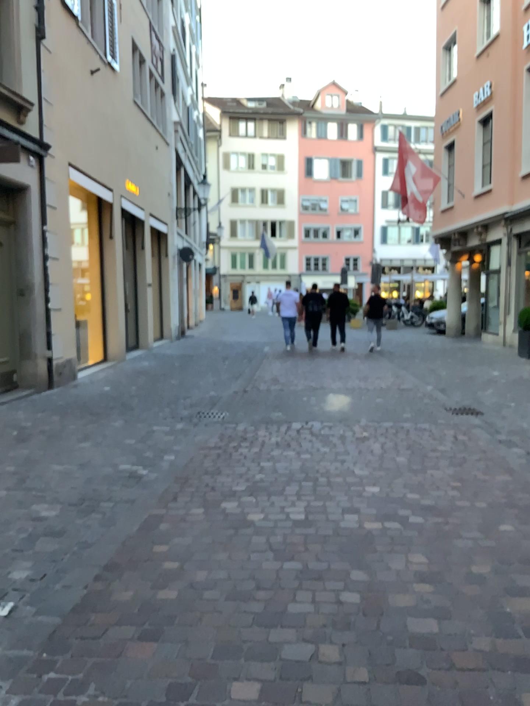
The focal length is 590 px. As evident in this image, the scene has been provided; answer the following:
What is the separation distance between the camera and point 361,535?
3219 mm

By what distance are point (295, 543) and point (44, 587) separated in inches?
48.9

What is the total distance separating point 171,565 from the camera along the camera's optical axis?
292 centimetres

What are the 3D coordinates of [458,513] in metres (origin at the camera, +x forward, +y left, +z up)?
(3.54, -1.16, -1.00)

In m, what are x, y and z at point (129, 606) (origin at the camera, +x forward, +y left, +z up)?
(2.53, 0.57, -1.11)

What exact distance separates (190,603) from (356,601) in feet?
2.30

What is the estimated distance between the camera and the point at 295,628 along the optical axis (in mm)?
2305

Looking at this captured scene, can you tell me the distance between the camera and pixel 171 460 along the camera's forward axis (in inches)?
191

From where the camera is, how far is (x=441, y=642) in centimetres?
220

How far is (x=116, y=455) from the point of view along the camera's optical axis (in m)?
4.98

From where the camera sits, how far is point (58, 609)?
2.53 m

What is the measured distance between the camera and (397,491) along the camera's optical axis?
12.9 ft

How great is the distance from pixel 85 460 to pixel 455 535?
2939 millimetres

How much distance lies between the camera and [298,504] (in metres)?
3.73

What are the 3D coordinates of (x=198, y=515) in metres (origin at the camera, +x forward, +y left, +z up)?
(3.60, 0.39, -1.03)
